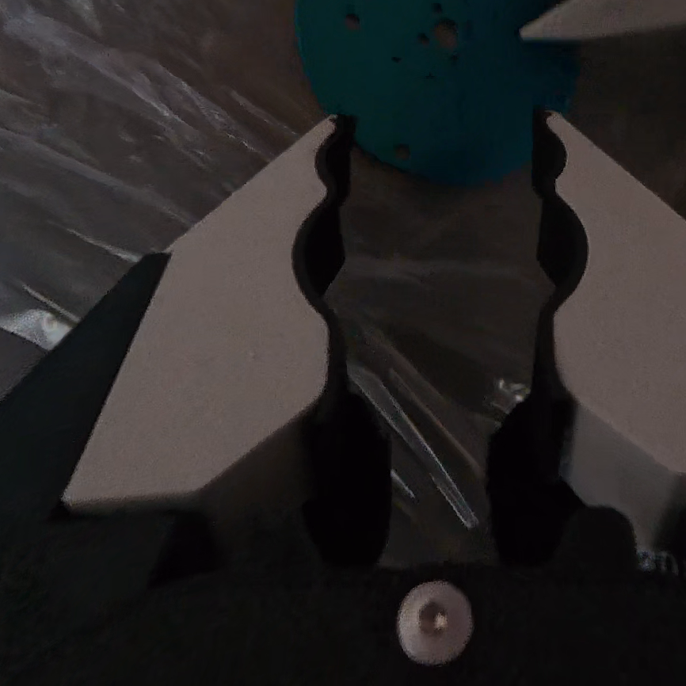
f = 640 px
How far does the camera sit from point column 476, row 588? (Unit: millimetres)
58 mm
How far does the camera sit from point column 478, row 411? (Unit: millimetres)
163 mm
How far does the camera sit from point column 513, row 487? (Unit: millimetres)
166 mm
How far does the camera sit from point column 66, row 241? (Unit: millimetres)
138 mm
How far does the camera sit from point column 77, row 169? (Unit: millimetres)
137 mm
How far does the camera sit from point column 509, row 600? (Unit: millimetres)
56 mm
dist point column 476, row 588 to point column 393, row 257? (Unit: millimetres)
105 mm
